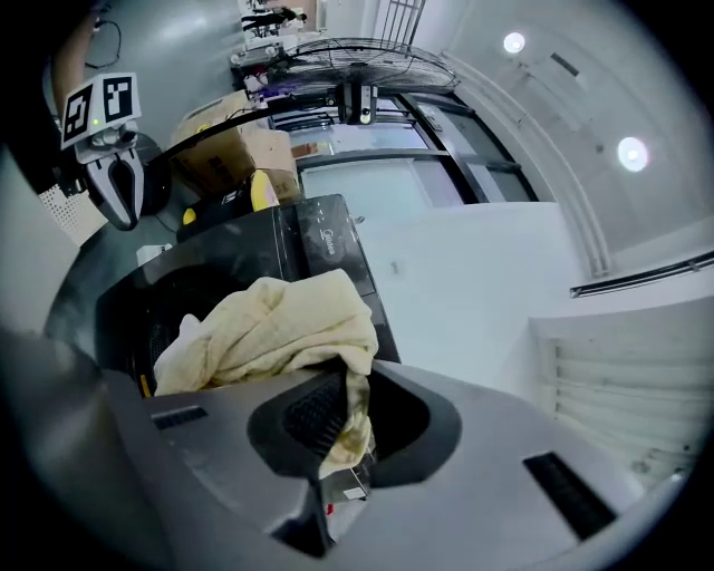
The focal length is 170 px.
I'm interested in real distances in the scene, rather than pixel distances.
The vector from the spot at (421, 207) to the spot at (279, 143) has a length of 144.8 cm.
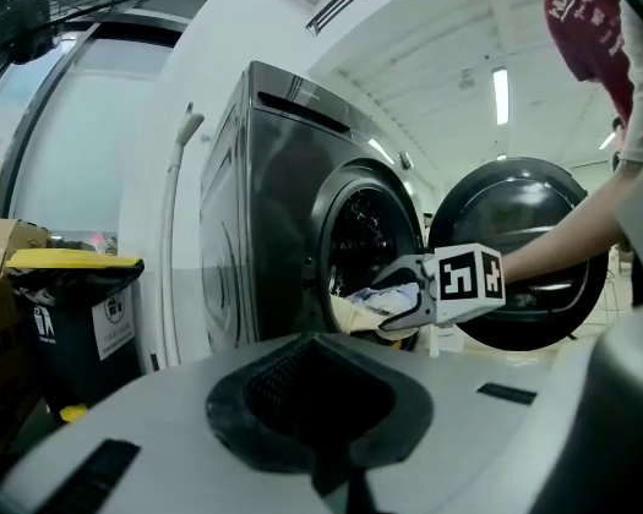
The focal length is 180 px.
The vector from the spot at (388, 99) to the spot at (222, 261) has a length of 315.3 cm.
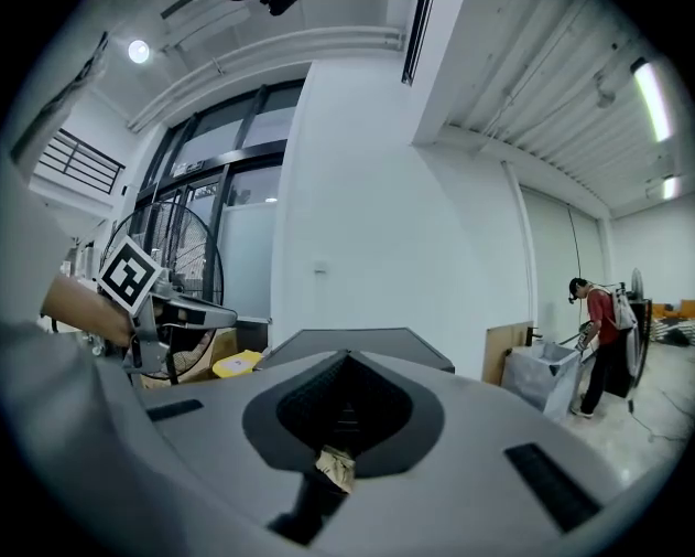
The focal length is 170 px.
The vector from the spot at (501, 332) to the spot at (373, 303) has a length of 124.4 cm.
